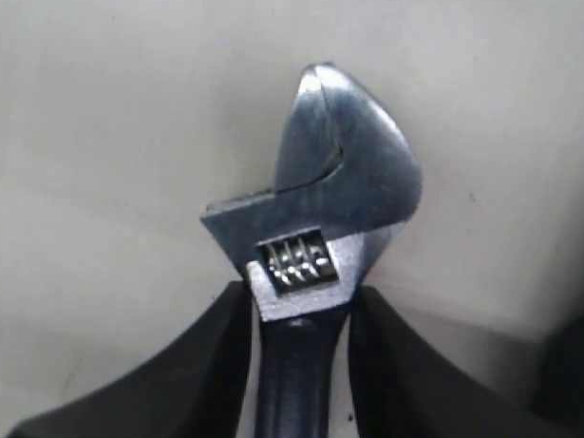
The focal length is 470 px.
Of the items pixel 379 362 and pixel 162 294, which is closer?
pixel 379 362

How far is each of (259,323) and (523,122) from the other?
84 mm

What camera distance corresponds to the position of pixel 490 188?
0.12 m

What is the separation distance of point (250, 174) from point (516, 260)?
7.7 cm

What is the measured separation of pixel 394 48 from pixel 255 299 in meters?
0.07

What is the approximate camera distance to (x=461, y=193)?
0.409 feet

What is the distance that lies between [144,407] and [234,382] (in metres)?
0.03

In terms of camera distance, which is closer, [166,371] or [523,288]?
[166,371]

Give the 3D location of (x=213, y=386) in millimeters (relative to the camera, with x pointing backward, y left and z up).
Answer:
(-73, 12, -25)

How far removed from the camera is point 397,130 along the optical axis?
10.6 cm

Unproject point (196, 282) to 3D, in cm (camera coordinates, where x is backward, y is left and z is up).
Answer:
(-13.3, 2.7, -1.8)

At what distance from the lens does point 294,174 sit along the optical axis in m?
0.11

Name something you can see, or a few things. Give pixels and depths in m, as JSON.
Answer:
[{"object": "wrench", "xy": [319, 232], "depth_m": 0.111}]

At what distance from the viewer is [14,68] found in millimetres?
115

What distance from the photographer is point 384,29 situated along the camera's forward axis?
112 millimetres

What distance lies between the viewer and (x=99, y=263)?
5.16 inches

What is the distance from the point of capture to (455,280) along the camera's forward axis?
13.3 centimetres
